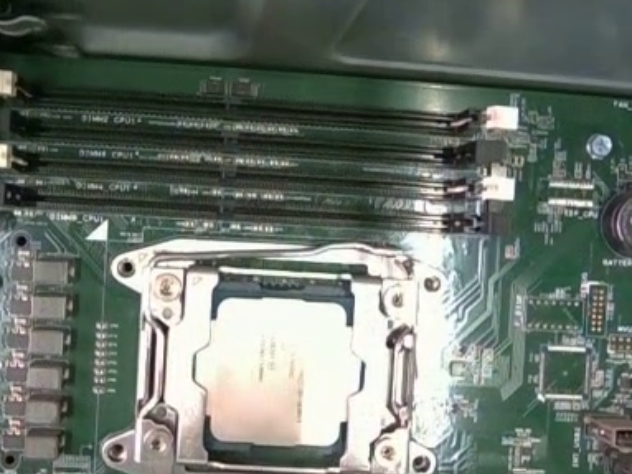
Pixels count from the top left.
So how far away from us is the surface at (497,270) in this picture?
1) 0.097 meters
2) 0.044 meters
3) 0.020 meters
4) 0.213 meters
4) 0.213 meters
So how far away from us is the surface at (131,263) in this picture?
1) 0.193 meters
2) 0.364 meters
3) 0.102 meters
1) 0.193 meters
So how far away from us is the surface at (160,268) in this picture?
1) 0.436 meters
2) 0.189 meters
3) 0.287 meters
2) 0.189 meters
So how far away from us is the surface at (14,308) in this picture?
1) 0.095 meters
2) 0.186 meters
2) 0.186 meters
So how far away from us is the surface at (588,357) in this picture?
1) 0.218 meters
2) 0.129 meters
1) 0.218 meters
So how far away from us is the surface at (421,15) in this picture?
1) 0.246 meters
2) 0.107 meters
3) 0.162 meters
3) 0.162 meters
